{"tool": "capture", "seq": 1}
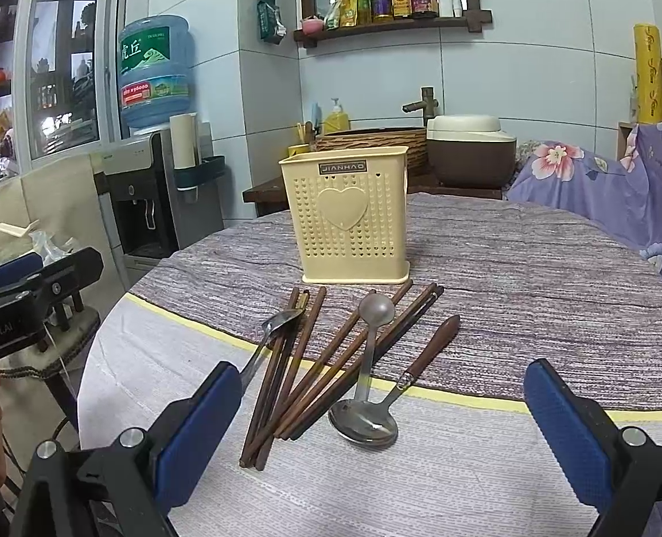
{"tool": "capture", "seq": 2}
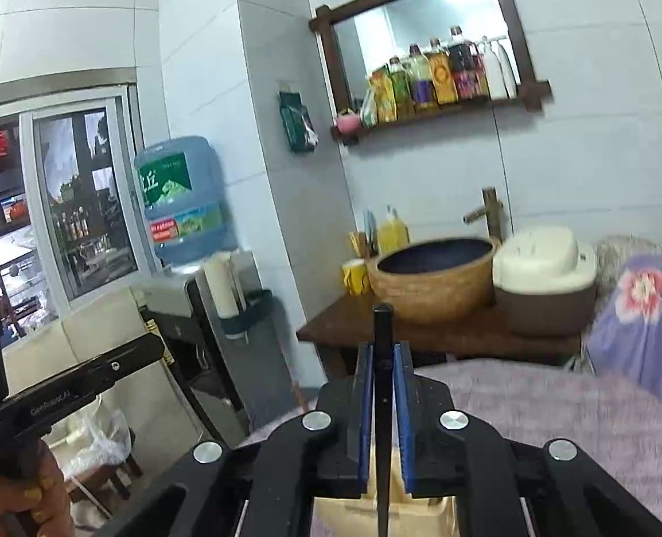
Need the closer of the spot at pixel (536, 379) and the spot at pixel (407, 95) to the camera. The spot at pixel (536, 379) is closer to the camera.
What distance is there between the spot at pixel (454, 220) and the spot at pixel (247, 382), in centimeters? They're about 88.5 cm apart.
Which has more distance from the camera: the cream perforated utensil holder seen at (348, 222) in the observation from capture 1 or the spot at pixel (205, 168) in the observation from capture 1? The spot at pixel (205, 168) in the observation from capture 1 is further.
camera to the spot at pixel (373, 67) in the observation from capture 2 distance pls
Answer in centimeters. It's 111.0 cm away.
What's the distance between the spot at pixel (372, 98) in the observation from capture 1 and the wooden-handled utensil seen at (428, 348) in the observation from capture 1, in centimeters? It comes to 122.5 cm.
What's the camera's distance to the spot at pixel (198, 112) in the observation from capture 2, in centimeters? Close to 109.3 cm.
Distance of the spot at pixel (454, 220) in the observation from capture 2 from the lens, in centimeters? Around 114.4 cm.
